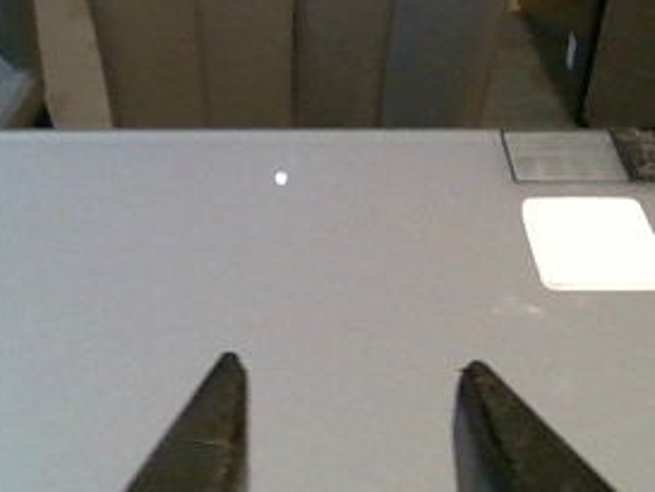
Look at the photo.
estimated 3D distance, the point at x=231, y=382 to the point at x=8, y=464	48.4 cm
estimated 3D distance, the point at x=565, y=373 to the point at x=502, y=138	27.5 cm
estimated 3D distance, the point at x=361, y=318 to the point at x=200, y=111	51.9 cm
camera range to the point at x=457, y=56	101.9 cm
the point at x=8, y=464 camera range	53.4 cm
